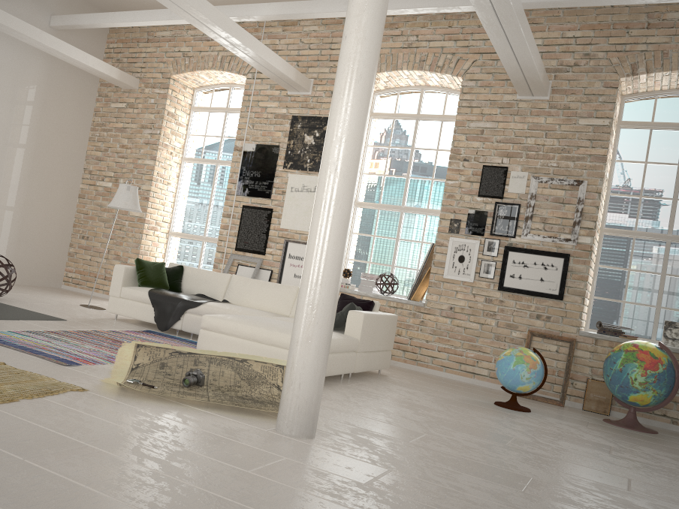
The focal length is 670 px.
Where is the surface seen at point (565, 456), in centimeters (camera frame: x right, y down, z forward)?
(155, 140, 490)

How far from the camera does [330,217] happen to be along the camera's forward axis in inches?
154

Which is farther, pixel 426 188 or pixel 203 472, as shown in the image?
pixel 426 188

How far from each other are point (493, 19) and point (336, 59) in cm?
352

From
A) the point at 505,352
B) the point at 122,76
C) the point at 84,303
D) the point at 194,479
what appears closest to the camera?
the point at 194,479

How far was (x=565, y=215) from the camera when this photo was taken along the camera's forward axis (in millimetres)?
8042

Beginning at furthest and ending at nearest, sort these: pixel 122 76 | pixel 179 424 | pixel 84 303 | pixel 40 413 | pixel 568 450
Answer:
pixel 122 76, pixel 84 303, pixel 568 450, pixel 179 424, pixel 40 413

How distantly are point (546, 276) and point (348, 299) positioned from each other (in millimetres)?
2352

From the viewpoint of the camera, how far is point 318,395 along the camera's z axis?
12.9 feet

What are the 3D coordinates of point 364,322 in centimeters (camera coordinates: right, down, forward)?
(24, 66, 664)

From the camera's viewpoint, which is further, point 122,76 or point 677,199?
point 122,76

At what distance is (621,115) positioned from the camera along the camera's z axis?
857 centimetres

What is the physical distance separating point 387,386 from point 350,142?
3375mm

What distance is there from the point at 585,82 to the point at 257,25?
15.3 feet

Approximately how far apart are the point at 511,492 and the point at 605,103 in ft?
18.5

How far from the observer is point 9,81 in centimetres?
944

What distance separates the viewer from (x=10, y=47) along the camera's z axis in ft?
30.8

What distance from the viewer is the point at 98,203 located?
10834 millimetres

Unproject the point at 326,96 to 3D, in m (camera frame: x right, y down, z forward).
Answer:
(-0.19, -2.21, 9.38)

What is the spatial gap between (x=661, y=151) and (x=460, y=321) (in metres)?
3.07

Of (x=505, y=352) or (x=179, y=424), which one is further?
(x=505, y=352)

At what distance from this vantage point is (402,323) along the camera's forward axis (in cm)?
864

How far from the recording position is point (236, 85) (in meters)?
10.8
